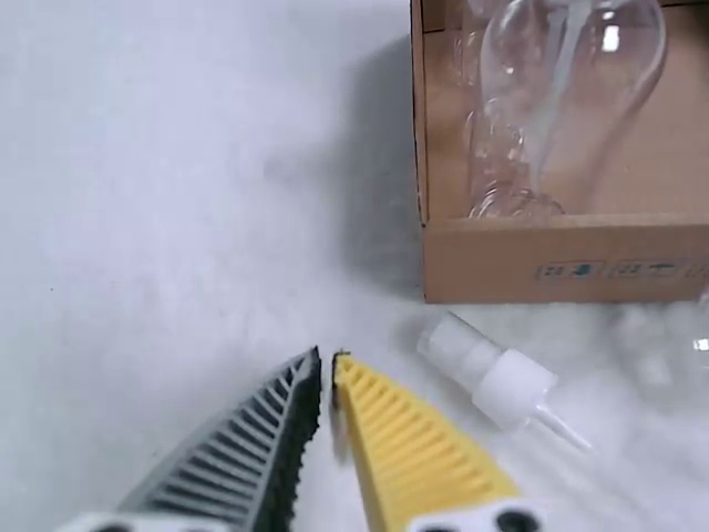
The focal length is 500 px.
[request] Compared with the spot at pixel column 12, row 441, is the spot at pixel column 429, row 88 closer to the camera? True or false?
[reply] False
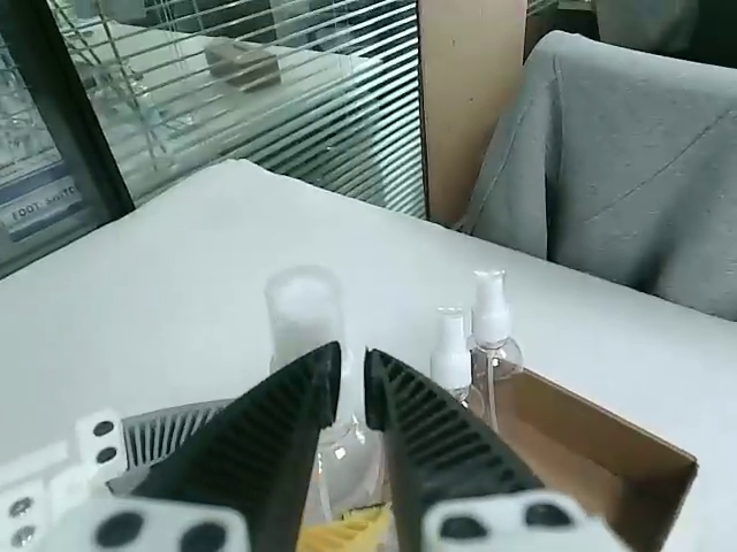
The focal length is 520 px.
[request] Compared with the spot at pixel column 564, row 527, is the spot at pixel column 615, row 474 closer to the camera? True or false?
[reply] False
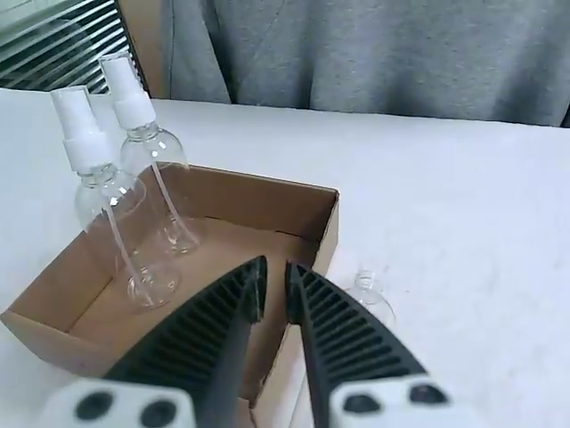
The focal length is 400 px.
[request] Compared with the spot at pixel column 355, row 32, is the spot at pixel column 460, row 375 closer to the camera? True or false?
[reply] True
